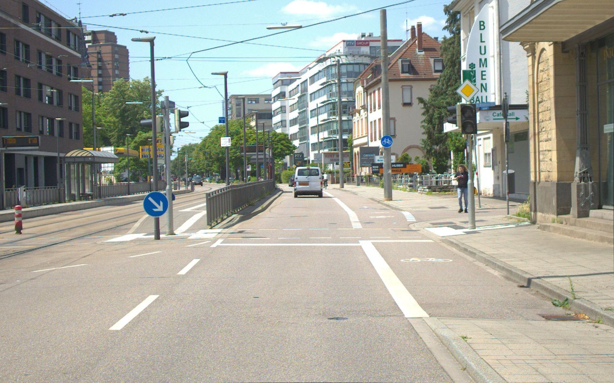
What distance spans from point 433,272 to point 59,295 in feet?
20.4

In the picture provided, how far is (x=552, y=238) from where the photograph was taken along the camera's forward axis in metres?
23.2

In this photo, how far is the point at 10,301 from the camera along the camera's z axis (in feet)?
44.7

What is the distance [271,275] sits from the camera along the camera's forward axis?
17.0 metres

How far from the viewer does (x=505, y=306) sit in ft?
42.7

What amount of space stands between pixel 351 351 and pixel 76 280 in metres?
7.94

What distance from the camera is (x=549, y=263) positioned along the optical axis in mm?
17795

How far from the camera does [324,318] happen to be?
39.0 ft

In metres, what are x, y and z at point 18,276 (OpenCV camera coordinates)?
(-4.57, 1.41, 17.45)

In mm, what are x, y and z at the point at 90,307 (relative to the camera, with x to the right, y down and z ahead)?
(-2500, 1391, 12763)

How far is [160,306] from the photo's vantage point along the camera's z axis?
12.7m

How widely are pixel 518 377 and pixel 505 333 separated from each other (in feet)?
8.66

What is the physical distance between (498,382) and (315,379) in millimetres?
1387

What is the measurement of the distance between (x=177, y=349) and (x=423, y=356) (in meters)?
2.15

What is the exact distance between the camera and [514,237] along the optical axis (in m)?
24.1

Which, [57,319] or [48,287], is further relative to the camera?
[48,287]

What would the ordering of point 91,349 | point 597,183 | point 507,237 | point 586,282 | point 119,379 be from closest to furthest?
point 119,379, point 91,349, point 586,282, point 597,183, point 507,237

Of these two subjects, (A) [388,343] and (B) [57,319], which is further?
(B) [57,319]

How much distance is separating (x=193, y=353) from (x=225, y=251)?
509 inches

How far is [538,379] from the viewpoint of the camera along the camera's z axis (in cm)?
780

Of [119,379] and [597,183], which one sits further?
[597,183]

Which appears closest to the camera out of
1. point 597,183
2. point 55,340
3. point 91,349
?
point 91,349

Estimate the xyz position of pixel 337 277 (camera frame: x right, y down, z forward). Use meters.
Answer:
(0.50, 1.36, 16.70)
